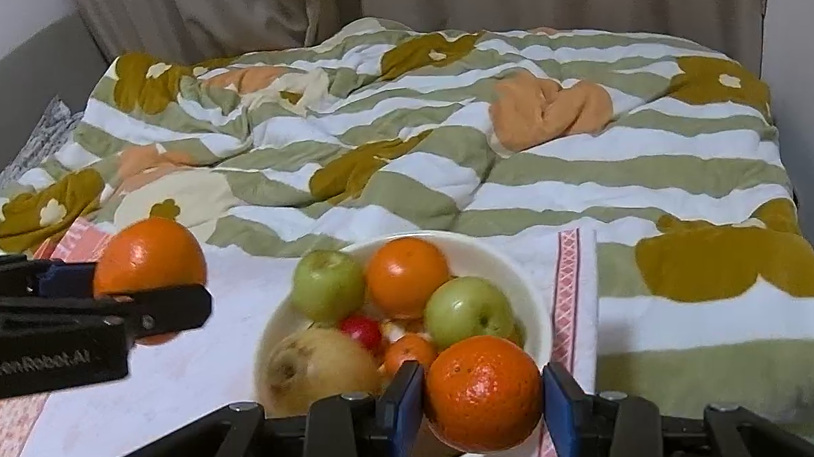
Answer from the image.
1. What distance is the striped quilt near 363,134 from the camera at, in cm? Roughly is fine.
93 centimeters
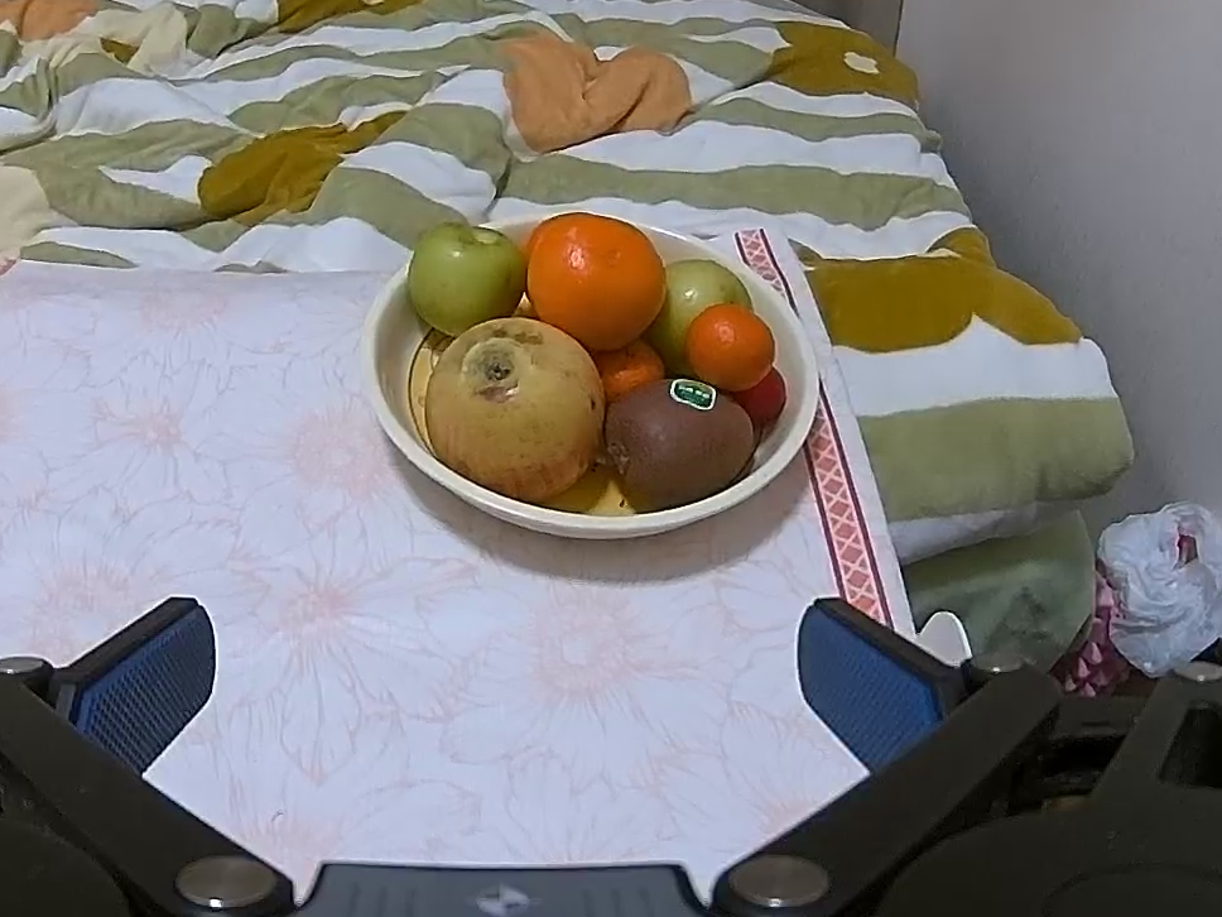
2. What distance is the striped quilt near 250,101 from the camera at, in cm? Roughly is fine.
100 centimeters
